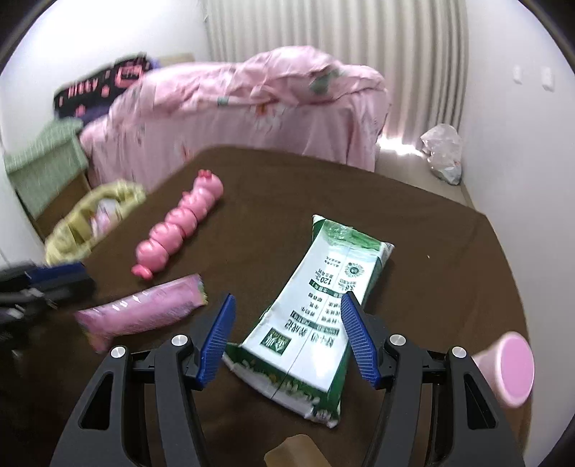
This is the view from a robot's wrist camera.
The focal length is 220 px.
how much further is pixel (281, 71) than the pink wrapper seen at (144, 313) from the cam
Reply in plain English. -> The distance from the camera to pixel (281, 71) minus the distance to the pink wrapper seen at (144, 313) comes out to 21.4 cm.
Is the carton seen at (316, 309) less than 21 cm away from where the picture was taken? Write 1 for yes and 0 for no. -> 1
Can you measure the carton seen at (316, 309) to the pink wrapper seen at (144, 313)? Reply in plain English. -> Taking depth into account, the carton seen at (316, 309) and the pink wrapper seen at (144, 313) are 12.2 cm apart.
